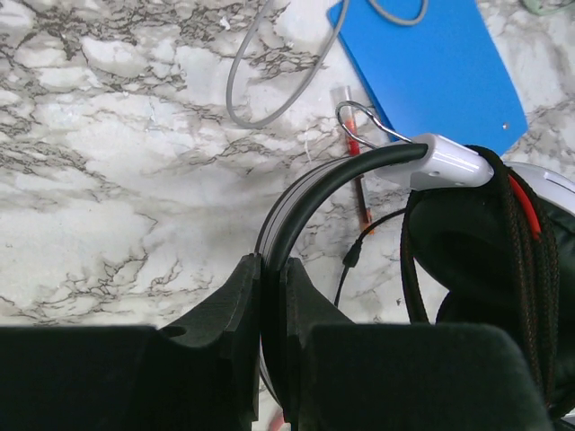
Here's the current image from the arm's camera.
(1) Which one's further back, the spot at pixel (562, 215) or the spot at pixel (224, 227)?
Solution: Looks like the spot at pixel (224, 227).
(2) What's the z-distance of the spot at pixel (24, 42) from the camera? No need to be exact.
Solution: The depth is 22 cm.
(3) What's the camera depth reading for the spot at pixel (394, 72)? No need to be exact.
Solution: The camera is 33 cm from the spot at pixel (394, 72).
